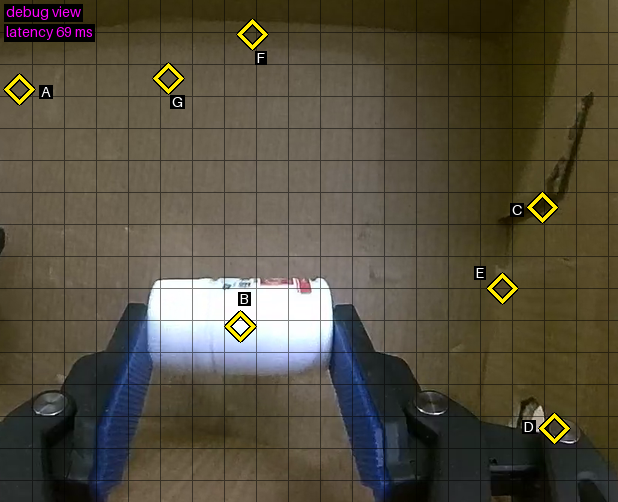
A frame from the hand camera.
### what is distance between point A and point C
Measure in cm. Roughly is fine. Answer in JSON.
{"value_cm": 24}

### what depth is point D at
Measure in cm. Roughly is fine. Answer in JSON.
{"value_cm": 7}

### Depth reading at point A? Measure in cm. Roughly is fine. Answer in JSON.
{"value_cm": 19}

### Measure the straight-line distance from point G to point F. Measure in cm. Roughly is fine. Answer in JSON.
{"value_cm": 4}

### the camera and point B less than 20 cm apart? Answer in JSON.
{"value": true}

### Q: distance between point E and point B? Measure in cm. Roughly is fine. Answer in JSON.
{"value_cm": 10}

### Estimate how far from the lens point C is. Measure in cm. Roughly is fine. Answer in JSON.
{"value_cm": 13}

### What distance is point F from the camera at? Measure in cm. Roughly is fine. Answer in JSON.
{"value_cm": 18}

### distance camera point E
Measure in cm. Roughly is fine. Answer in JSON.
{"value_cm": 16}

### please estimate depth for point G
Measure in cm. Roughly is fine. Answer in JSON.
{"value_cm": 18}

